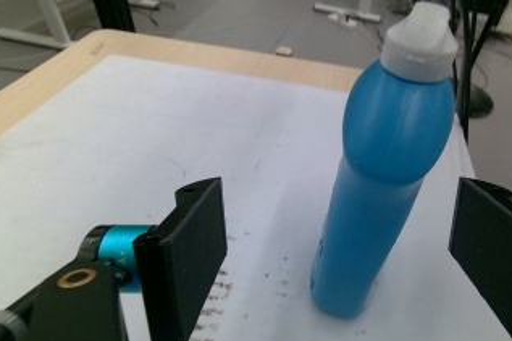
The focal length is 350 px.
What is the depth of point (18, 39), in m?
1.599
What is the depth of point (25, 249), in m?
0.271
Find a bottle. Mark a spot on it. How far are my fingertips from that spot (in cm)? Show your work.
Where the fingertips would meet: at (340, 213), depth ≈ 11.2 cm
Bottle: at (378, 194), depth ≈ 16.9 cm
Forward = object depth - fingertip depth = 16.9 - 11.2 = 5.7 cm
Right of the fingertips ≈ 2.4 cm
Down from the fingertips ≈ -0.6 cm
Total distance = √(forward² + right² + down²) = √(5.7² + 2.4² + (-0.6)²) = 6.2 cm
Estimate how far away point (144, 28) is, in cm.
182.6
